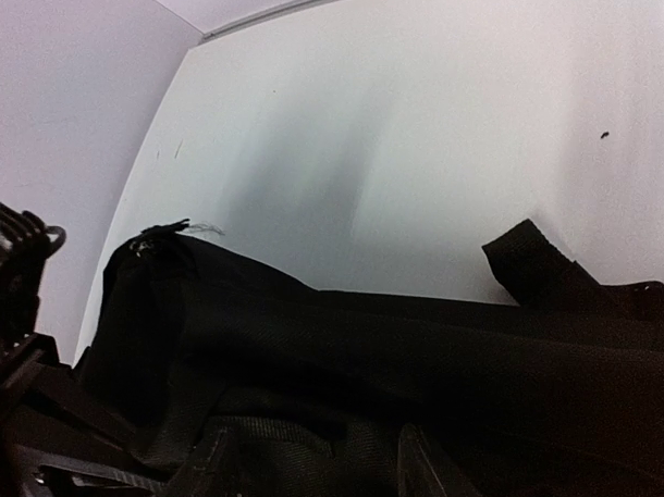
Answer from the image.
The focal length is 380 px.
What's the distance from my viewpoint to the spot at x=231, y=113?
Estimated at 38 centimetres.
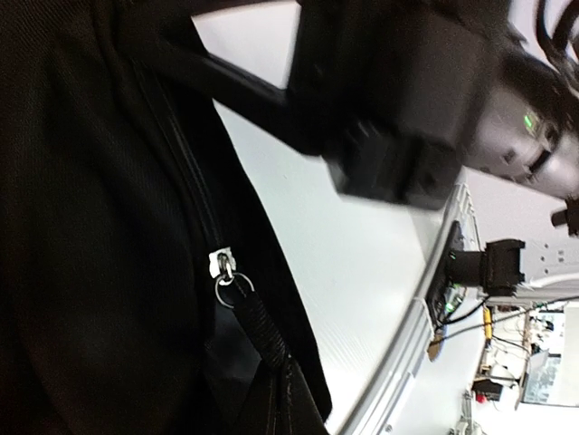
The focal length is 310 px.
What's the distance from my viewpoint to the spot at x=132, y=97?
Estimated at 12 centimetres.
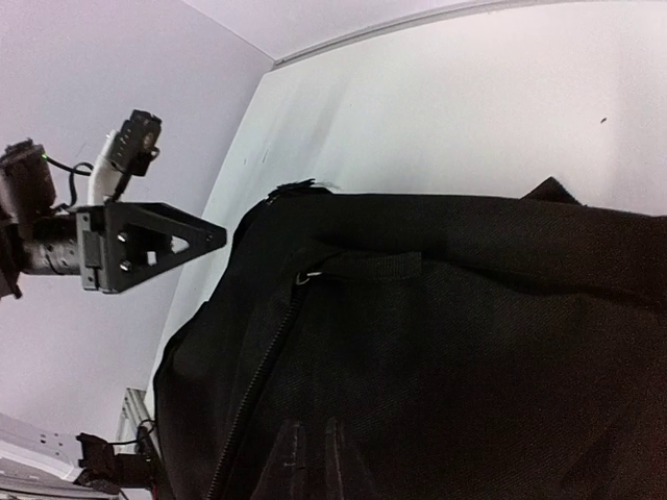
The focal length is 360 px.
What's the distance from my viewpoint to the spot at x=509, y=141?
Estimated at 25 centimetres.
